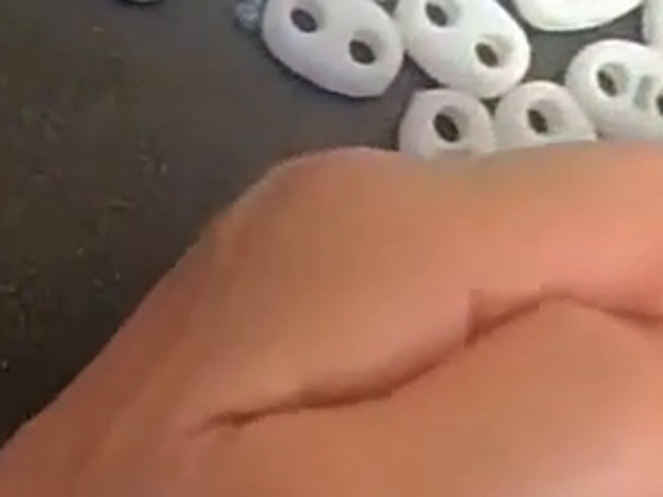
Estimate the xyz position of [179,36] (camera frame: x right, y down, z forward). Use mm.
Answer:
(-24, -33, 212)

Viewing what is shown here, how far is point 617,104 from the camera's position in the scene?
0.220m

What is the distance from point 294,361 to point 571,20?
0.382ft

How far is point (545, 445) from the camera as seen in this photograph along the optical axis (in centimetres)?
12.6

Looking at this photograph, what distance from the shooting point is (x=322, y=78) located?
0.213 m

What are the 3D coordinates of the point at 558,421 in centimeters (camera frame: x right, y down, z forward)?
(2.0, 1.6, 12.8)

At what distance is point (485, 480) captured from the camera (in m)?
0.121

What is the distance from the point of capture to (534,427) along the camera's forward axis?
4.96 inches

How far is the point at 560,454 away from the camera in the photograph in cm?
12.7

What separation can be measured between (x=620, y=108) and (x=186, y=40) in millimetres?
69

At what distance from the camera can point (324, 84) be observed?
21.3 cm

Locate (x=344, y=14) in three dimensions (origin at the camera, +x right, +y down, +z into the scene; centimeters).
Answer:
(0.2, -3.6, 21.2)

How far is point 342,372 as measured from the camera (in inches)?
4.94

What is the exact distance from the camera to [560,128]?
21.9cm

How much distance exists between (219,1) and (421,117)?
36mm
